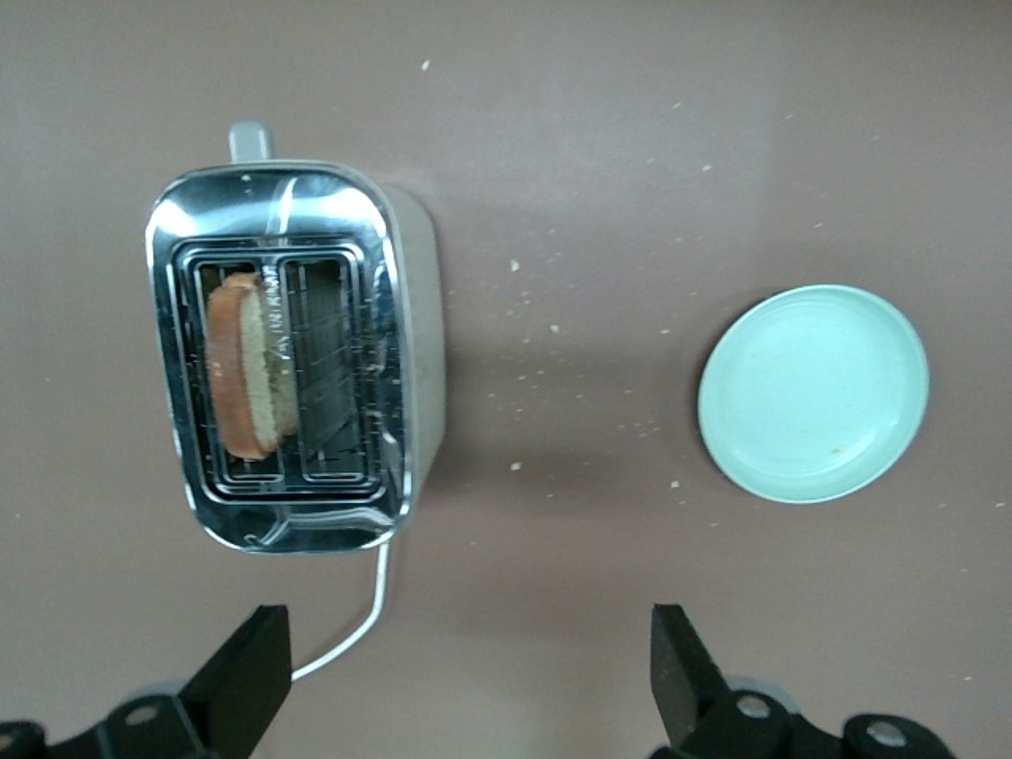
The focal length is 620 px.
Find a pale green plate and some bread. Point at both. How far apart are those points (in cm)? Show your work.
Pale green plate: at (813, 388), depth ~ 55.4 cm
Bread: at (250, 378), depth ~ 33.5 cm
Offset across the image ~ 41.7 cm
Depth offset = 55.4 - 33.5 = 21.9 cm
Straight-line distance = sqrt(offset across the image**2 + depth offset**2) = sqrt(41.7**2 + 21.9**2) = 47.1 cm
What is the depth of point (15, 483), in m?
0.599
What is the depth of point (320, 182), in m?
0.351
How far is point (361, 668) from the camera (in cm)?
63.7
